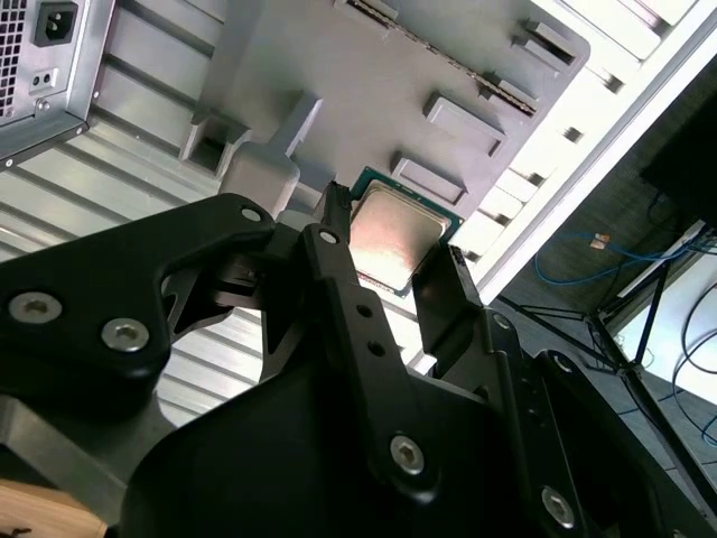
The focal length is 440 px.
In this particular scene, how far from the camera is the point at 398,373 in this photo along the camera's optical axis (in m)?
0.078

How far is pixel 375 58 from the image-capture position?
29.2 cm

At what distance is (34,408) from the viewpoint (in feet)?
0.198

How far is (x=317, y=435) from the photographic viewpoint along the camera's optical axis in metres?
0.067

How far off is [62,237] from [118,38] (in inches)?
7.09

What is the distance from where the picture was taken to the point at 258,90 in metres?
0.305

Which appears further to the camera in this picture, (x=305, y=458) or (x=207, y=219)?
(x=207, y=219)

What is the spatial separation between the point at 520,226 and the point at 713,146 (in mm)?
1037

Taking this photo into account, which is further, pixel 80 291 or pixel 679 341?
pixel 679 341

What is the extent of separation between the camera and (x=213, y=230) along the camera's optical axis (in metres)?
0.096

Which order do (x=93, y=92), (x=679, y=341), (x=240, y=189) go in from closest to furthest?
1. (x=240, y=189)
2. (x=93, y=92)
3. (x=679, y=341)

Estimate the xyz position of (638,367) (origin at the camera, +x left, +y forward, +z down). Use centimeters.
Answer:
(-69.3, 108.5, 24.9)

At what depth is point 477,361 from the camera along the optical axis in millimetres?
106

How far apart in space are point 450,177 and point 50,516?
101.9cm

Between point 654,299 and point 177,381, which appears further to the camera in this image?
point 654,299

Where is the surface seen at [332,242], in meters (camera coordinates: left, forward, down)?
(0.006, 0.113, -0.006)

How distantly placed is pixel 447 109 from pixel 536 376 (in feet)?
0.775

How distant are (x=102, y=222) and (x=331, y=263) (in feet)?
1.124

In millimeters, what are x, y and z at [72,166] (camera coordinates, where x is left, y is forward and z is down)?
(225, 346, -79)

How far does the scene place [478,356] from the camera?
10.8 cm

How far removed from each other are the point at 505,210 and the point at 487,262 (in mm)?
50

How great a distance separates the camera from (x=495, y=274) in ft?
1.263

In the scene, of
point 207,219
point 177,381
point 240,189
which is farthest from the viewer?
point 177,381
